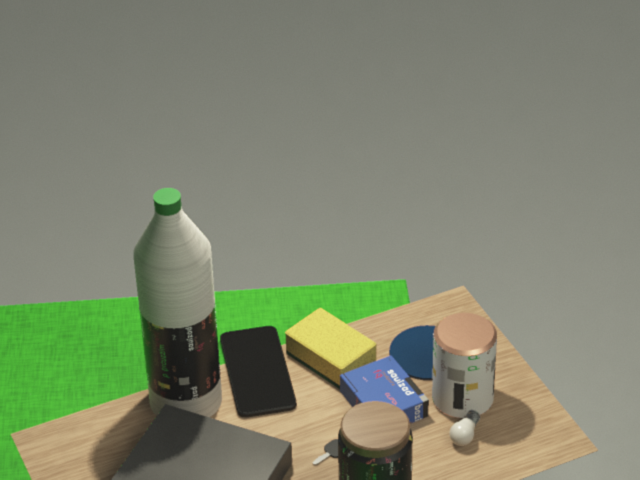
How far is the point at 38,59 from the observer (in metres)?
4.21

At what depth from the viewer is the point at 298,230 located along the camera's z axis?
369.3 cm

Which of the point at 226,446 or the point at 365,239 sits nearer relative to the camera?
the point at 226,446

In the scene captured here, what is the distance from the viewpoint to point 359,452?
1.91 meters

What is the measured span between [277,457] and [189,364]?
0.492 feet

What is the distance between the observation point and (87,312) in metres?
2.29

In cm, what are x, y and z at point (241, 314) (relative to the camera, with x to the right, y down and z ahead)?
(-10.0, 9.5, 228.4)

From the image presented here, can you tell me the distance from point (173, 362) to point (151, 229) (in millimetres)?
175

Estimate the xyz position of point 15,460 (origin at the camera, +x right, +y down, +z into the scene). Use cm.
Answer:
(-35.6, 25.8, 209.2)

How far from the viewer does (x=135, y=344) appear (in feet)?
7.36

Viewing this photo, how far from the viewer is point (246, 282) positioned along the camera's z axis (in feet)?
11.71

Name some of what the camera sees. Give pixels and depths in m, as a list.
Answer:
- key (329, 451): 2.088 m
- box (385, 388): 2.130 m

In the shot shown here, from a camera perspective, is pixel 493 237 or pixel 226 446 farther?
pixel 493 237

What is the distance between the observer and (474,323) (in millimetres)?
2096

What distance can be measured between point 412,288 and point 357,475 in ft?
5.35

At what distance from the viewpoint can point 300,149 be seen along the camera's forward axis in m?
3.91

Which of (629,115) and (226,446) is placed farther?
(629,115)

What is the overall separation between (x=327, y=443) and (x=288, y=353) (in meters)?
0.16
